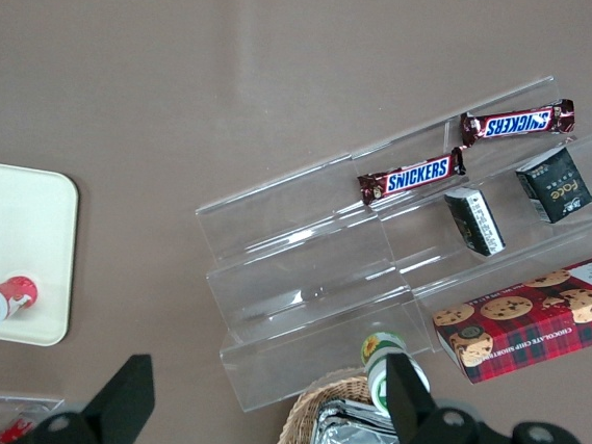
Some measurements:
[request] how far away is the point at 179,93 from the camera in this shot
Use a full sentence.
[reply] From where the picture was taken, the point at 179,93 is about 56.4 cm away.
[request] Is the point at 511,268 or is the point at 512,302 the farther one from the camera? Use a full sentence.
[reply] Of the point at 511,268 and the point at 512,302, the one farther from the camera is the point at 511,268.
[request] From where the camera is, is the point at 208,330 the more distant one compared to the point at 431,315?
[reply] Yes
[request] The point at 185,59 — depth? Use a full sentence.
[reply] The z-distance from the camera to the point at 185,59 is 55.8 cm.
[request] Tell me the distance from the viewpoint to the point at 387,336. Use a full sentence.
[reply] In camera coordinates, the point at 387,336 has a depth of 40.3 cm.
